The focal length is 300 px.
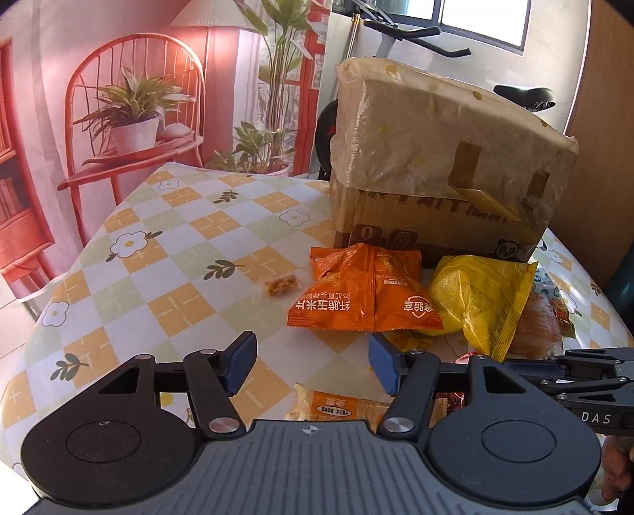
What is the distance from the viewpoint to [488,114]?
0.734 feet

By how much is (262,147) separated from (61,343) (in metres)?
0.939

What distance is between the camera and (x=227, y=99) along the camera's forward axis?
31.08 inches

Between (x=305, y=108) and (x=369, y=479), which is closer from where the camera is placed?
(x=369, y=479)

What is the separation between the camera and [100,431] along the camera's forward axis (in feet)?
0.157

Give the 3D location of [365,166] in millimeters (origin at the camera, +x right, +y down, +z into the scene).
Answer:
(57, -101, 284)

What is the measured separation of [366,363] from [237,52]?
2.947 feet

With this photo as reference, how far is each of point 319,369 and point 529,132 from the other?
327 millimetres

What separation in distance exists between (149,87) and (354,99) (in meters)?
0.646

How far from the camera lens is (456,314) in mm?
238

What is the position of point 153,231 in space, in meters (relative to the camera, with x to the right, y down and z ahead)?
(-0.215, -0.050, 0.368)

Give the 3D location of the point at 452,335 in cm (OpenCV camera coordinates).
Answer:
(15.0, 7.1, 28.0)

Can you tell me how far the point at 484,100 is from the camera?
0.216 metres

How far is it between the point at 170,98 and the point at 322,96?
1026mm

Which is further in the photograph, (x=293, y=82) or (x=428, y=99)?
(x=293, y=82)

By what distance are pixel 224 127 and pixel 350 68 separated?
722 mm

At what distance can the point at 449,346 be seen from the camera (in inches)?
10.65

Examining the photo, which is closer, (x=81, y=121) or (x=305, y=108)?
(x=81, y=121)

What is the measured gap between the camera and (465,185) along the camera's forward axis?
0.920 feet

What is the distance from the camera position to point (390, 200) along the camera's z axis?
12.05 inches

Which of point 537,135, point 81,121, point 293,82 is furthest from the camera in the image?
point 293,82

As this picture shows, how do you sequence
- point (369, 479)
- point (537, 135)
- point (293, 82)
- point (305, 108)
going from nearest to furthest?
point (369, 479) < point (537, 135) < point (293, 82) < point (305, 108)

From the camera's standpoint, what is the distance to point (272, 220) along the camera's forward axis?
0.414 m
